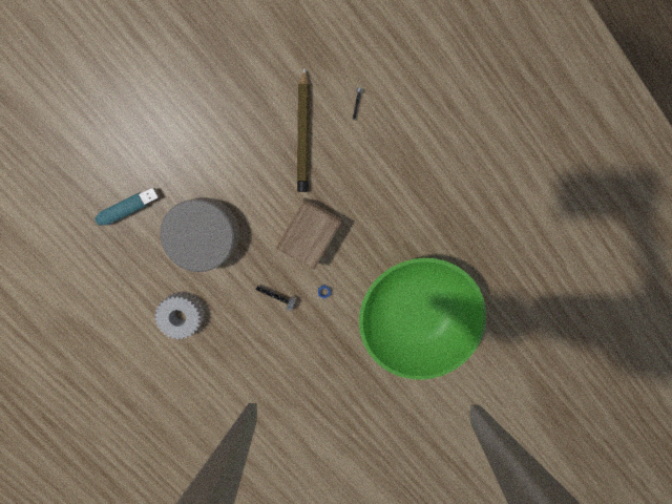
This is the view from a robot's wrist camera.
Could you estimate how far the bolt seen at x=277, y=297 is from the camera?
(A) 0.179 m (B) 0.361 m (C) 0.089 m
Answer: (B)
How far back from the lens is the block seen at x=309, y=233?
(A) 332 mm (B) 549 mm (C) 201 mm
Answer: (A)
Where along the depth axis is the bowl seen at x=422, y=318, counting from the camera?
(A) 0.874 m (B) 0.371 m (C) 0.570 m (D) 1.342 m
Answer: (B)
